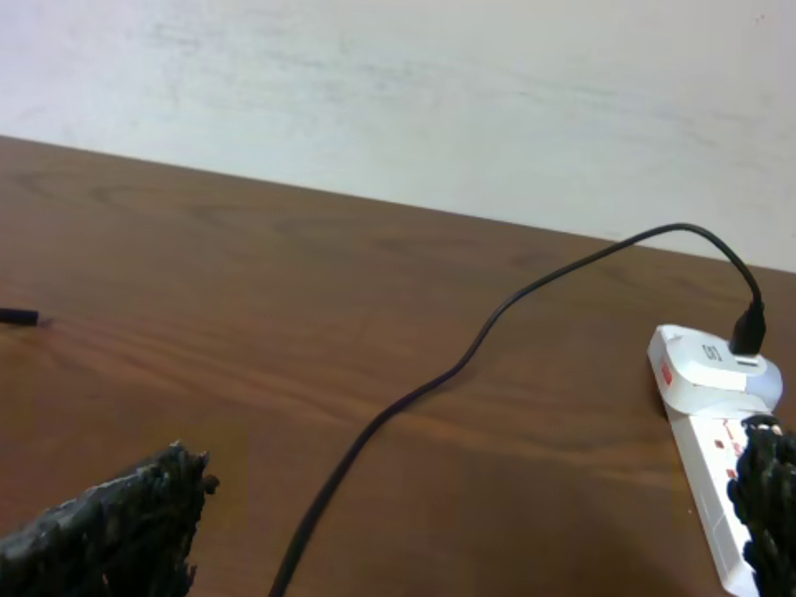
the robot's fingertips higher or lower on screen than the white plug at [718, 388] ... lower
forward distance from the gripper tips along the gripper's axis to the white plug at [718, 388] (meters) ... 0.194
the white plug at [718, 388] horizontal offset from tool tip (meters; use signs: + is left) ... -0.154
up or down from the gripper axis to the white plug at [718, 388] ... down
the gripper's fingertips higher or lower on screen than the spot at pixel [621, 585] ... higher
